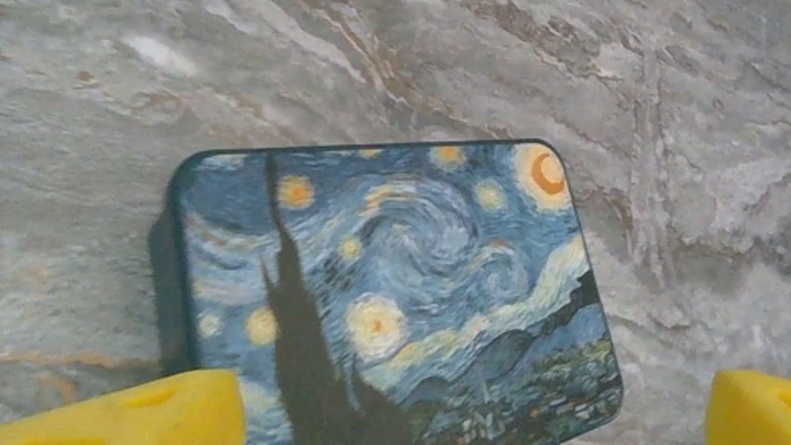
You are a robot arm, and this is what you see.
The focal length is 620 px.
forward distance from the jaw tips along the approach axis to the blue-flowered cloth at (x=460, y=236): no blue-flowered cloth in this image
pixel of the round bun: round bun not visible
